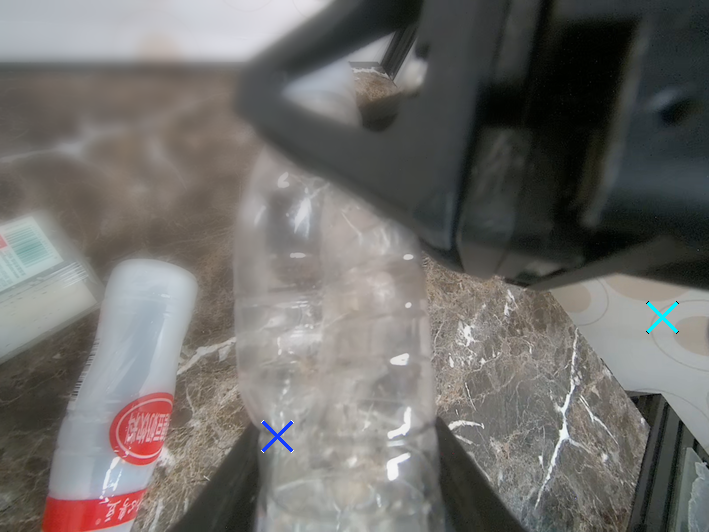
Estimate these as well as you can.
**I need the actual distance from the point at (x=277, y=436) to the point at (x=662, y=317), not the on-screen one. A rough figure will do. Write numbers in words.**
sixty-two centimetres

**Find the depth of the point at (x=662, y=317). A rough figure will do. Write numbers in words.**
forty-six centimetres

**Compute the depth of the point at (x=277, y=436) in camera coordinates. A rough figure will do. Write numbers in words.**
seven centimetres

